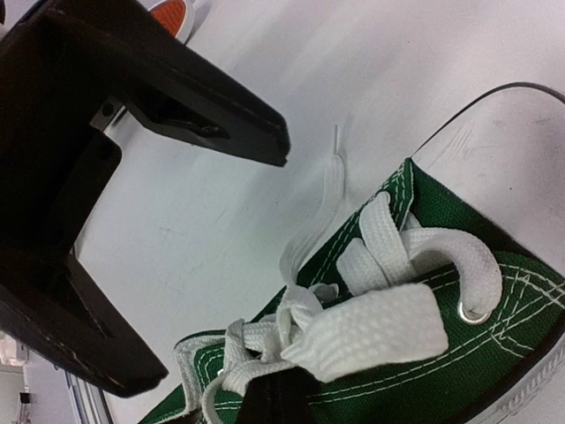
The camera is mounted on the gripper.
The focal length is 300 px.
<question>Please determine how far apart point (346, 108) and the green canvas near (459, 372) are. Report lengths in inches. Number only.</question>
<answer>5.9</answer>
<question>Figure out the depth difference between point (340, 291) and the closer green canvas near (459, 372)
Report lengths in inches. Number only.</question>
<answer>1.2</answer>
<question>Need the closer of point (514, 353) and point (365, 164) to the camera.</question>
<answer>point (514, 353)</answer>
